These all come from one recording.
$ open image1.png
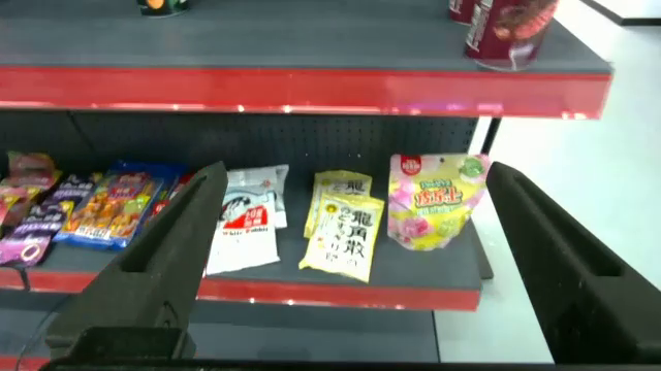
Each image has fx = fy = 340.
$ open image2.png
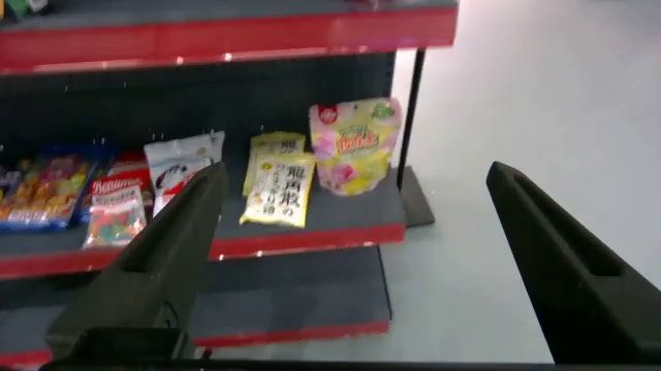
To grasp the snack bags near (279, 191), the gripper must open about 12 centimeters.
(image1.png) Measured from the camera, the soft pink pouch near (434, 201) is 60 centimeters away.
